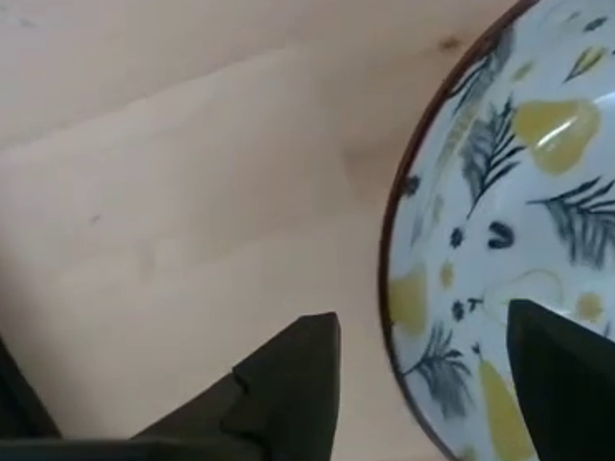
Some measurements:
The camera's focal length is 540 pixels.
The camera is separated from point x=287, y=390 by 70 mm.
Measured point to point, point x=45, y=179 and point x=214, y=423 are 124 mm apart.
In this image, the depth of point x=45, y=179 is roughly 163 mm.
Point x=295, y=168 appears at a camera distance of 156 mm.
